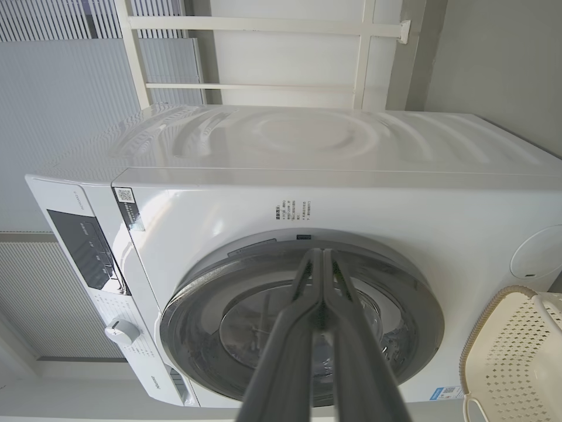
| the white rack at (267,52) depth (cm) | 100.9 |
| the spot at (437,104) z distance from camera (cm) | 86.4 |
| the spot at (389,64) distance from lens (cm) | 99.9 |
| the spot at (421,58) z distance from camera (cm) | 86.2 |
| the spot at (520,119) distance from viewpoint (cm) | 51.1 |
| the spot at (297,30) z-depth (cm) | 93.4 |
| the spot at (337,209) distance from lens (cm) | 35.8 |
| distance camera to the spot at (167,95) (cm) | 107.5 |
